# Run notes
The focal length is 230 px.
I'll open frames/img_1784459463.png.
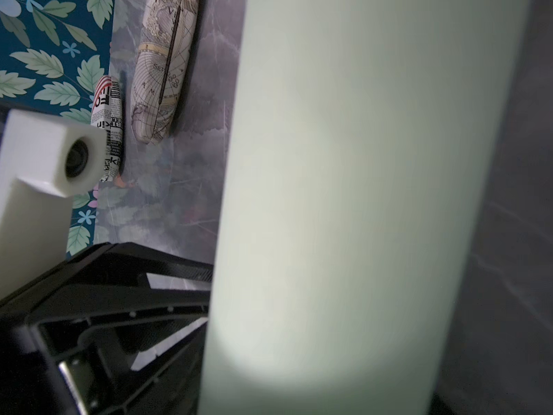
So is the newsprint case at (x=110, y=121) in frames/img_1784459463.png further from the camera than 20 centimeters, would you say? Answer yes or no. yes
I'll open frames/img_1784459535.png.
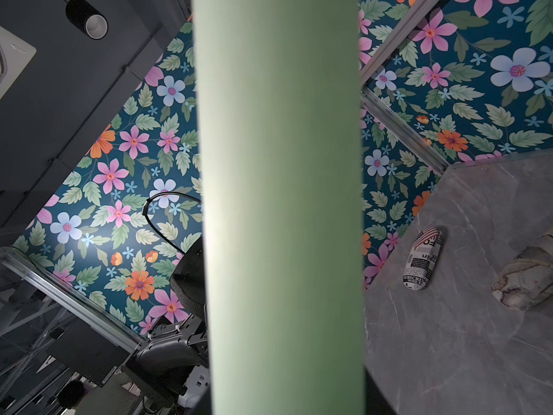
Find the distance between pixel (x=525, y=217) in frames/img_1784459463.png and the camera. 6 centimeters
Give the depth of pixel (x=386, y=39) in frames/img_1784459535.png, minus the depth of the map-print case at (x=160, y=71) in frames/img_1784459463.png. 31 centimeters
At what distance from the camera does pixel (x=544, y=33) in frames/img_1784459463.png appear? 6 centimeters
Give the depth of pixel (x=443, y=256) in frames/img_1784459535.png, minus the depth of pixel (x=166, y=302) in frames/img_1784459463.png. 43 centimeters
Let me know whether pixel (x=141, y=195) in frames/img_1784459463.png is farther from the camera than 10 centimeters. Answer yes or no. yes
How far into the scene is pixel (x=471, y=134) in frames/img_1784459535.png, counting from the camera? 60 centimeters
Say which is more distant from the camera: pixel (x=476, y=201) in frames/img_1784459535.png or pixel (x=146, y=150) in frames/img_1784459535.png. pixel (x=146, y=150) in frames/img_1784459535.png
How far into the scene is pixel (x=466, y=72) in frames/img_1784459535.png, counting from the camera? 48 centimeters
